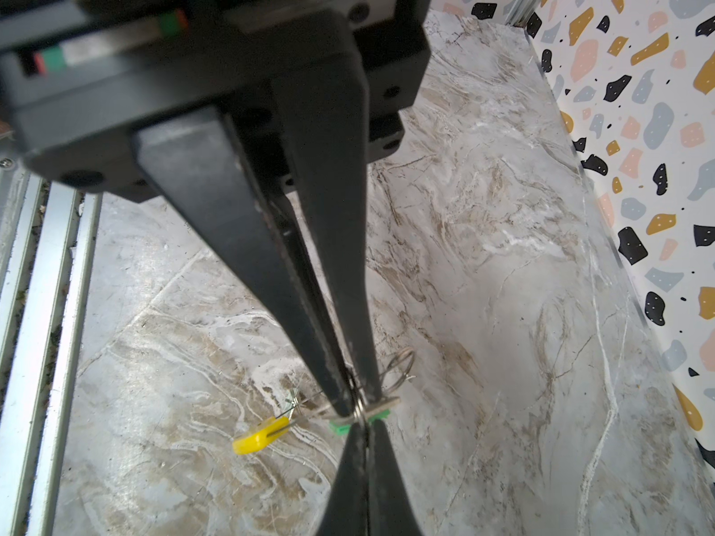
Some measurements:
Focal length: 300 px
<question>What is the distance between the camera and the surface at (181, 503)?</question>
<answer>10.2 inches</answer>
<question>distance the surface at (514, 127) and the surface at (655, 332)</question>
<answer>15.3 inches</answer>
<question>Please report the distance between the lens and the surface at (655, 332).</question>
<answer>18.2 inches</answer>
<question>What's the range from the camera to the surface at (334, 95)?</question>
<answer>2.4 inches</answer>
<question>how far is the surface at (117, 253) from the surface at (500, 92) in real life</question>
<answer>24.8 inches</answer>
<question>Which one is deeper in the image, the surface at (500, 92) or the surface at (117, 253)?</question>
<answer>the surface at (500, 92)</answer>
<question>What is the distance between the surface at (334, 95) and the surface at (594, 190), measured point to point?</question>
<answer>25.9 inches</answer>
